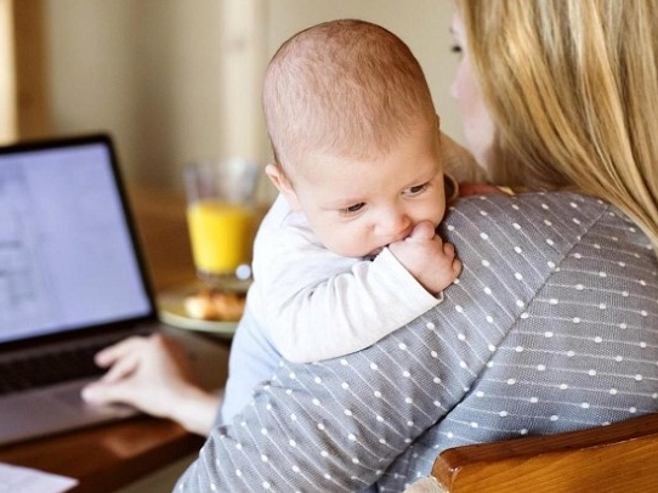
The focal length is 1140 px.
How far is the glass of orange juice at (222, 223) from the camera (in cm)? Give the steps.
Edges: (228, 158), (228, 288)
Physical size ≈ 19.5 cm
Size in the image = 288 − 158 = 130 px
Distance from the camera = focal length × physical size ÷ size in the image = 1140 × 19.5 ÷ 130 = 171.0 cm
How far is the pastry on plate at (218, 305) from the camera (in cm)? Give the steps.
Edges: (184, 302), (244, 307)
Physical size ≈ 8.2 cm
Size in the image = √((244 − 184)² + (307 − 302)²) = 60 px
Distance from the camera = focal length × physical size ÷ size in the image = 1140 × 8.2 ÷ 60 = 155.8 cm
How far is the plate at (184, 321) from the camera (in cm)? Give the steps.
Edges: (157, 301), (239, 318)
Physical size ≈ 11.5 cm
Size in the image = √((239 − 157)² + (318 − 301)²) = 84 px
Distance from the camera = focal length × physical size ÷ size in the image = 1140 × 11.5 ÷ 84 = 156.1 cm
